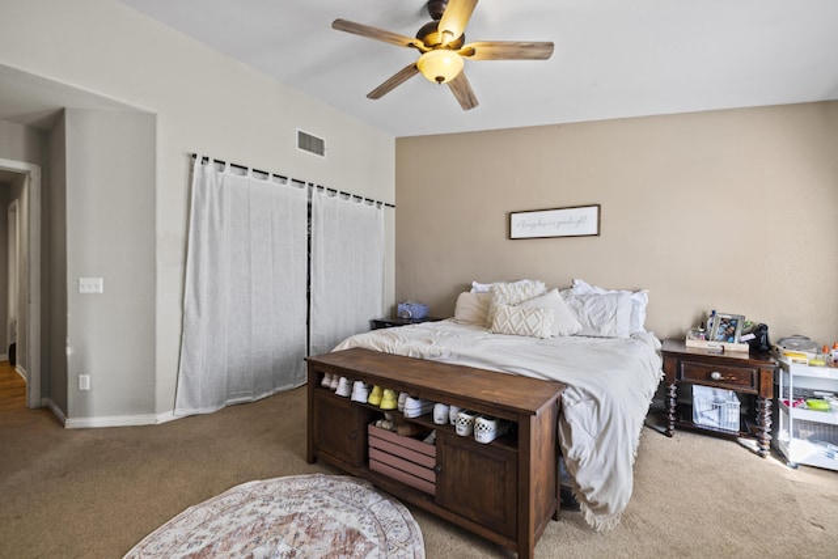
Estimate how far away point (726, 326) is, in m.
2.895
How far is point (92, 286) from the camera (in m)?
2.703
